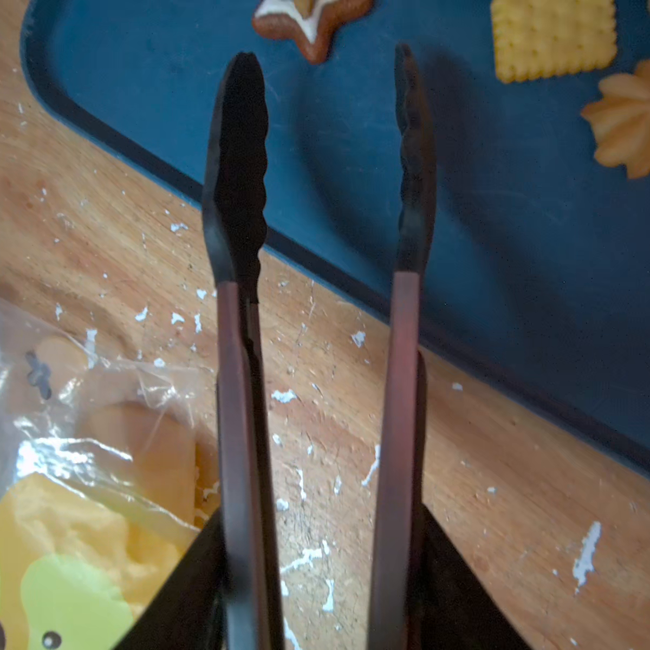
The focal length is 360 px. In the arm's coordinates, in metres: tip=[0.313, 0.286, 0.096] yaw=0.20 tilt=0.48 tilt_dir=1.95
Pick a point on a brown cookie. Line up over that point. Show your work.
Brown cookie: pixel (280, 21)
Going straight down, the gripper lands at: (339, 431)
Error right in the image ≈ -0.026 m
Error up in the image ≈ 0.170 m
Image right, in the arm's axes = (cos(yaw), sin(yaw)) = (cos(0.20), sin(0.20)) = (0.980, 0.199)
Image up, in the arm's axes = (-sin(yaw), cos(yaw)) = (-0.199, 0.980)
Move = error right * image right + error up * image up = -0.026 * (0.980, 0.199) + 0.170 * (-0.199, 0.980) = (-0.059, 0.161) m
Goal = tip + move = (0.313, 0.286) + (-0.059, 0.161) = (0.254, 0.447) m
Length of the move = sqrt((-0.059)^2 + 0.161^2) = 0.171 m
Lined up before the move (within 0.02 m)? 0.171 >= 0.02, so no
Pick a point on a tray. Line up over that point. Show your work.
Tray: pixel (649, 305)
Going straight down, the gripper lands at: (339, 431)
Error right in the image ≈ 0.135 m
Error up in the image ≈ 0.057 m
Image right, in the arm's axes = (cos(yaw), sin(yaw)) = (cos(0.20), sin(0.20)) = (0.980, 0.199)
Image up, in the arm's axes = (-sin(yaw), cos(yaw)) = (-0.199, 0.980)
Move = error right * image right + error up * image up = 0.135 * (0.980, 0.199) + 0.057 * (-0.199, 0.980) = (0.121, 0.083) m
Goal = tip + move = (0.313, 0.286) + (0.121, 0.083) = (0.434, 0.369) m
Length of the move = sqrt(0.121^2 + 0.083^2) = 0.147 m
Lined up before the move (within 0.02 m)? 0.147 >= 0.02, so no
